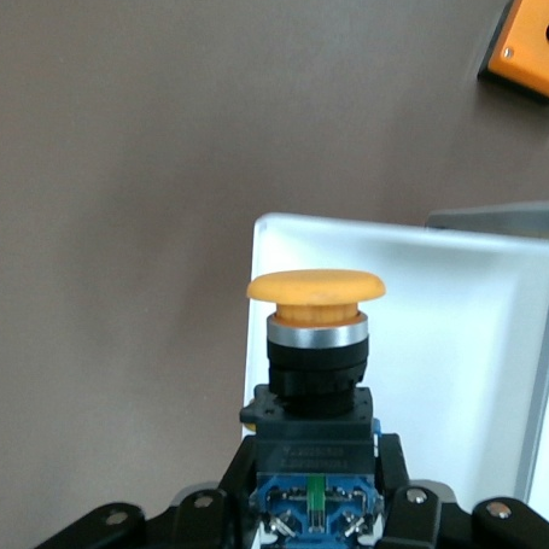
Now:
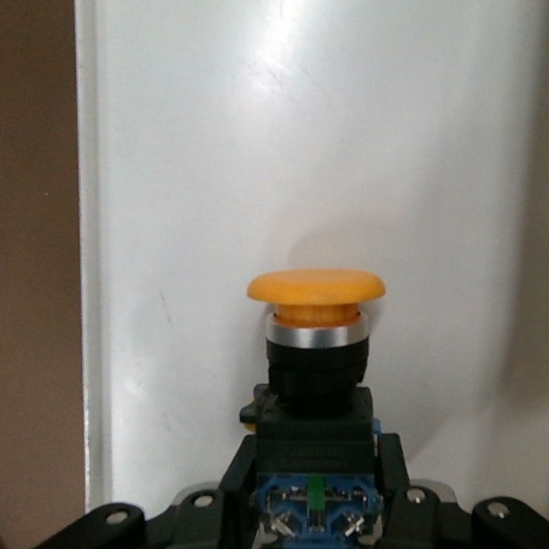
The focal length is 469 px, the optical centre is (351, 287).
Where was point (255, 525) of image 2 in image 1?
on the gripper
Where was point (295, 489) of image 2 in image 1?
moved
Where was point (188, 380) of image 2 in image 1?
hidden
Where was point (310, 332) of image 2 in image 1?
moved
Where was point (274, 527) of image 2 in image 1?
moved
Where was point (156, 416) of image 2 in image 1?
hidden
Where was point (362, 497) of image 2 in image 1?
moved
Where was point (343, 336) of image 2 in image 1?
moved
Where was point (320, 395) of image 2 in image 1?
moved
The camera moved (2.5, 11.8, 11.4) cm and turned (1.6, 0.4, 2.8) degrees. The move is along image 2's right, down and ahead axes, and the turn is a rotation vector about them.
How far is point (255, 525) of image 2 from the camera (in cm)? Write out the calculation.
Same point in image 1: it moves with the camera, so can't triangulate
Depth ~ 13.7 cm
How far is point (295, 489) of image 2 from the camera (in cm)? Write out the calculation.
Same point in image 1: it moved, so can't triangulate
Depth ~ 12.9 cm
